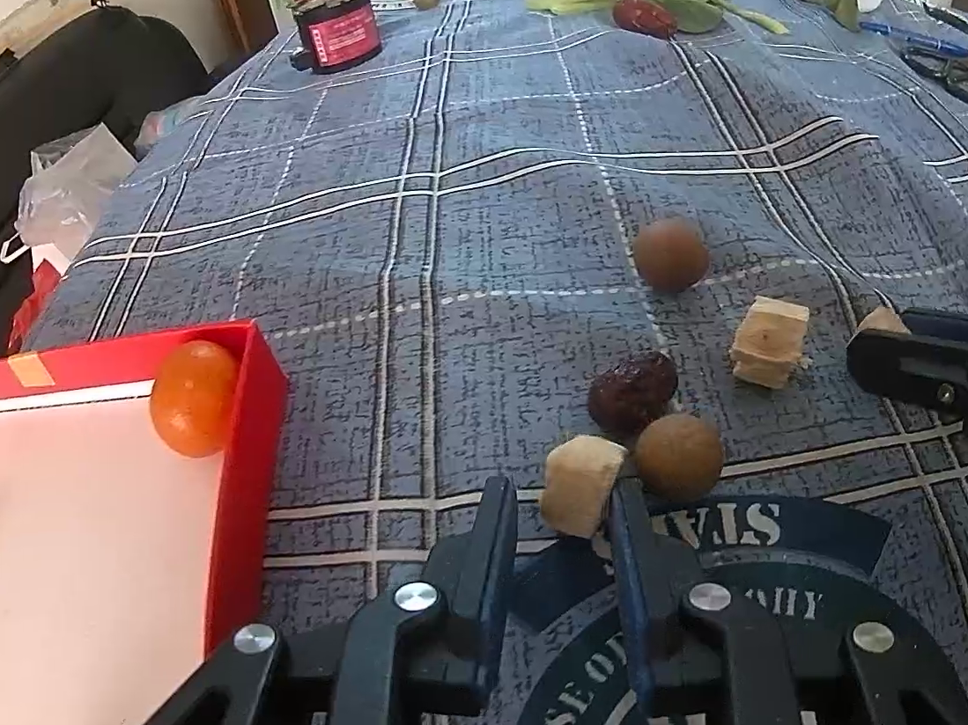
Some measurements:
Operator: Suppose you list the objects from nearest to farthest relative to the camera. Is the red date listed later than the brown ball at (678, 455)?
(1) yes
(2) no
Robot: 1
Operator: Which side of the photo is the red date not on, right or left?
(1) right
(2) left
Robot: 2
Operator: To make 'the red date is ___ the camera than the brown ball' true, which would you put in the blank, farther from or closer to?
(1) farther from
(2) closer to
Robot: 1
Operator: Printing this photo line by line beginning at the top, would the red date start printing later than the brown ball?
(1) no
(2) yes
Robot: 1
